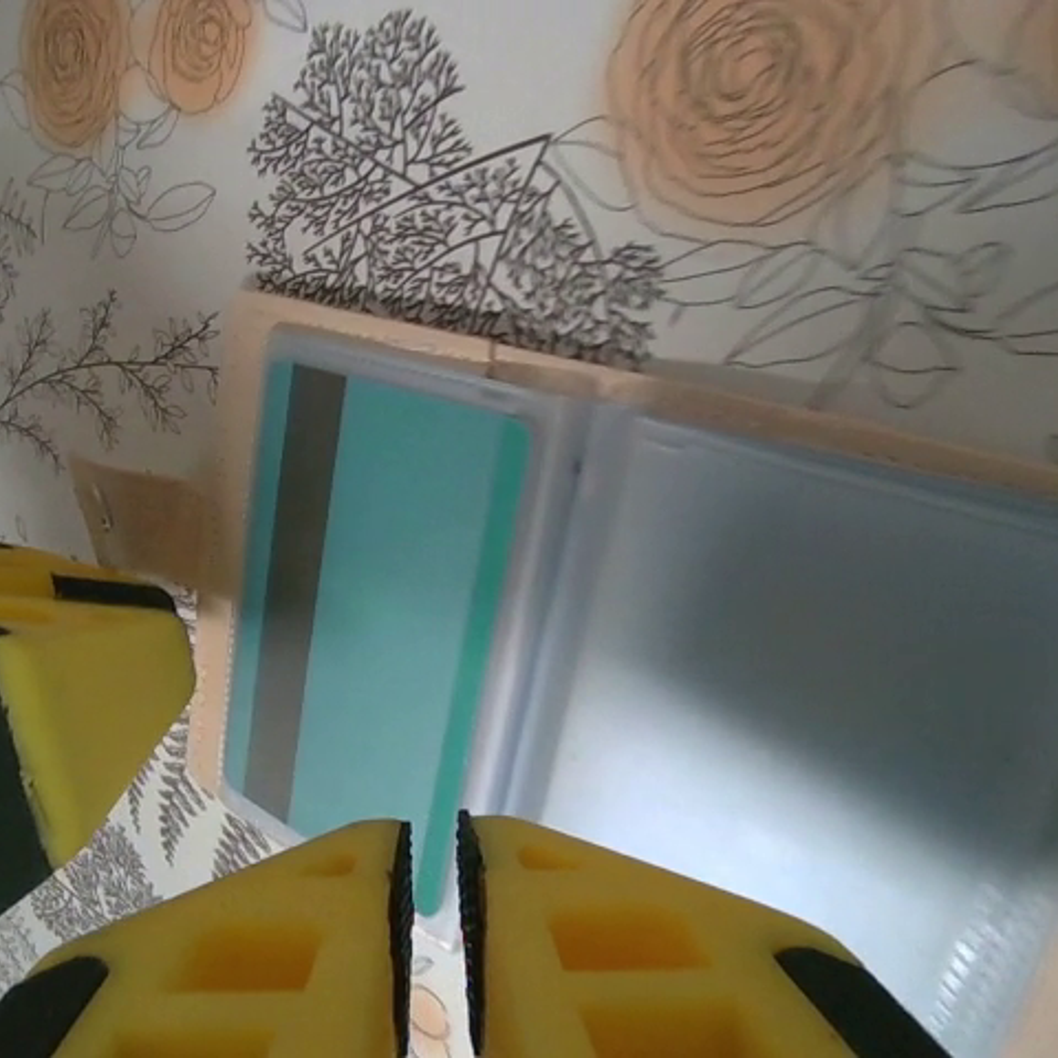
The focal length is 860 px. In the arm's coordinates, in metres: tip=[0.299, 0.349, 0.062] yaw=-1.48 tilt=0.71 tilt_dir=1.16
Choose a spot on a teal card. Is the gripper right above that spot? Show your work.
Teal card: at (378, 594)
Where the gripper would land: (600, 743)
Error right in the picture ≈ -0.042 m
Error up in the picture ≈ 0.018 m
Picture right, in the arm's axes = (cos(yaw), sin(yaw)) = (cos(-1.48), sin(-1.48)) = (0.091, -0.996)
Picture up, in the arm's axes = (-sin(yaw), cos(yaw)) = (0.996, 0.091)
Move = error right × picture right + error up × picture up = -0.042 × (0.091, -0.996) + 0.018 × (0.996, 0.091) = (0.014, 0.043) m
New position = tip + move = (0.299, 0.349) + (0.014, 0.043) = (0.313, 0.392) m
Distance to move = √(0.014² + 0.043²) = 0.045 m
Lined up (within 0.02 m)? 0.045 ≥ 0.02, so no
